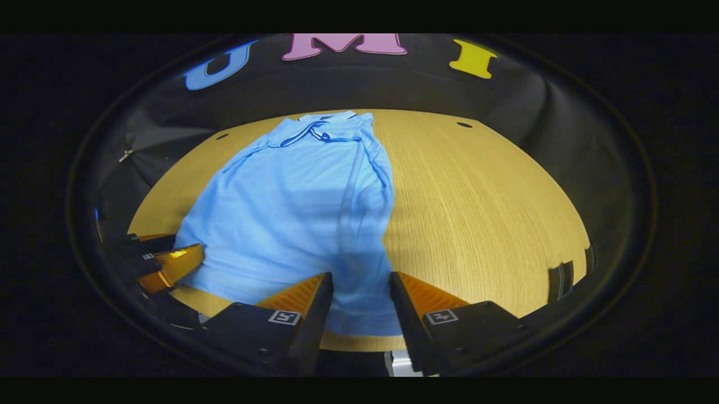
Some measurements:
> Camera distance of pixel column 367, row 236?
182 mm
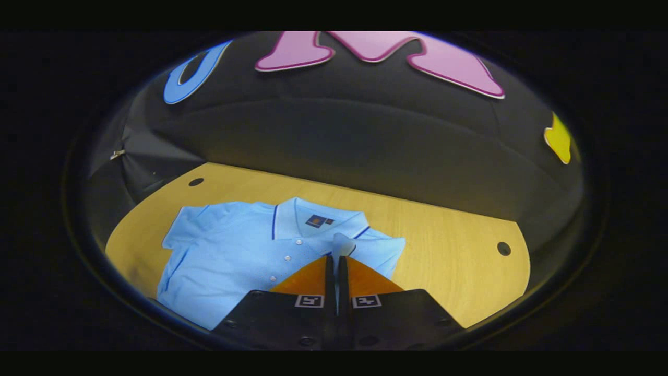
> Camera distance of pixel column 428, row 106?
193 mm
